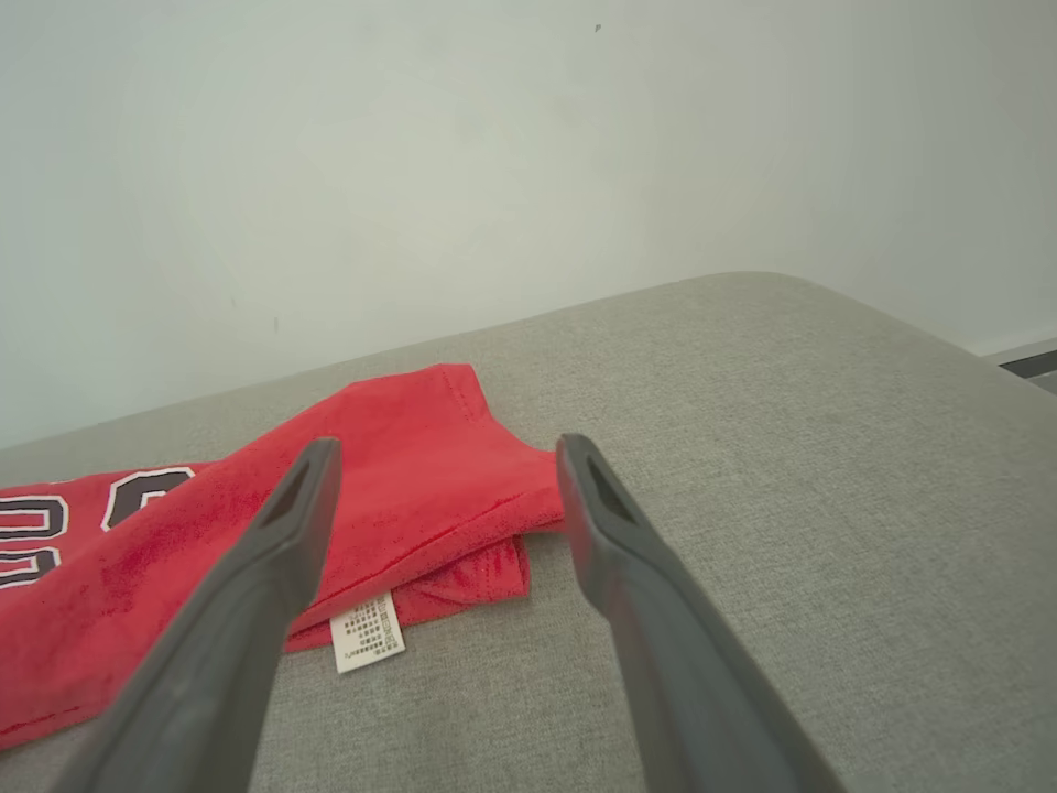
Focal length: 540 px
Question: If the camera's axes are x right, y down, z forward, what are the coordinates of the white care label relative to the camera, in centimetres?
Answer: -4.1, 7.8, 20.9

